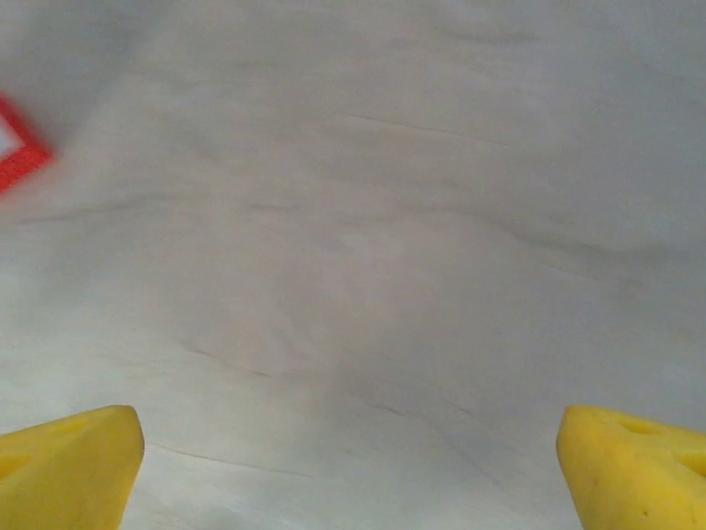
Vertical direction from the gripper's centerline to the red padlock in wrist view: up
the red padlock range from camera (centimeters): 21.3
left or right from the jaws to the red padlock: left
